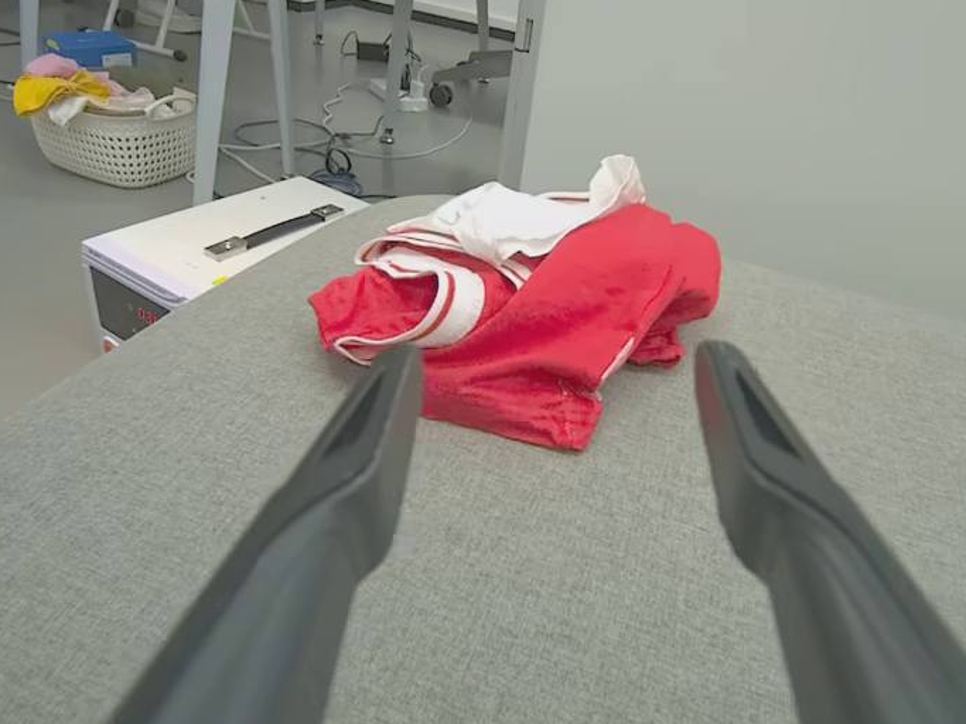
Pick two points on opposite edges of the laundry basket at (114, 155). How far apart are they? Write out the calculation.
Actual size ≈ 13.2 cm
Endpoints: (112, 114), (116, 186)
Size in the image = √((116 - 112)² + (186 - 114)²) = 72 px
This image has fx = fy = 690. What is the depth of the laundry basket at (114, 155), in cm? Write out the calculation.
Depth = focal length × actual size / size in the image = 690 × 13.2 / 72 = 126.5 cm
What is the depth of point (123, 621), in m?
0.223
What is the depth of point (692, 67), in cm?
69.8
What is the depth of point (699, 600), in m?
0.247
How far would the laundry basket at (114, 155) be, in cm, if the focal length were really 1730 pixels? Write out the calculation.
Depth = focal length × actual size / size in the image = 1730 × 13.2 / 72 = 317.2 cm
